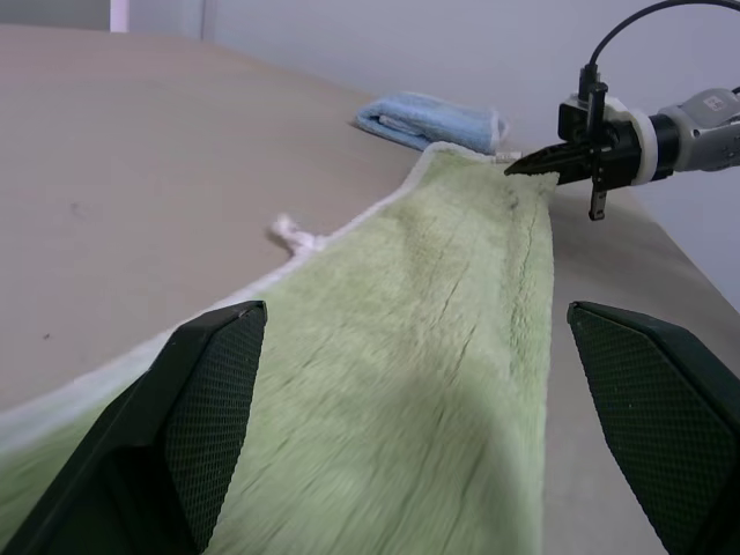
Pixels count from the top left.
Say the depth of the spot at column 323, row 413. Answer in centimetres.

12.9 centimeters

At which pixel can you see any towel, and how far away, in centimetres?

column 441, row 347, 16.9 centimeters

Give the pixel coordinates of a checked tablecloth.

Not in frame

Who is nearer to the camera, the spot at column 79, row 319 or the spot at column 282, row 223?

The spot at column 79, row 319

